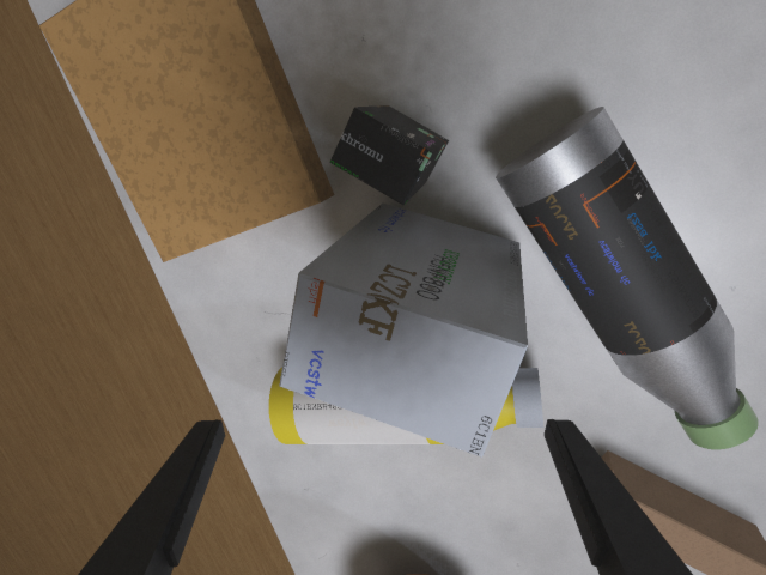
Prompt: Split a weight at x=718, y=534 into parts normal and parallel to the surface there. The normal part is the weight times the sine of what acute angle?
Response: 1°

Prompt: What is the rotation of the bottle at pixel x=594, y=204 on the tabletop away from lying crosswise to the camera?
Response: 53°

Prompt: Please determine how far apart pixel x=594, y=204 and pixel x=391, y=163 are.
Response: 7.9 centimeters

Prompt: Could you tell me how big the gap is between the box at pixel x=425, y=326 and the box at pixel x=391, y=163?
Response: 1.6 centimeters

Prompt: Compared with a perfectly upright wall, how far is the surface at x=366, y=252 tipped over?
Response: 0°

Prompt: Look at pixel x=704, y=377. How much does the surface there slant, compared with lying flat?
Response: 23°

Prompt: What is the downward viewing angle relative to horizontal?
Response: 65°

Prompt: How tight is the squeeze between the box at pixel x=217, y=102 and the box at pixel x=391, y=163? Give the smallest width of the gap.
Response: 2.6 centimeters

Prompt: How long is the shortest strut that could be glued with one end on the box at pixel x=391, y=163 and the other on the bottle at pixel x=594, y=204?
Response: 2.7 centimeters

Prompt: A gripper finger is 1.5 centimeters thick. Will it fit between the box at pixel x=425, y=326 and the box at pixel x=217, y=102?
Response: Yes

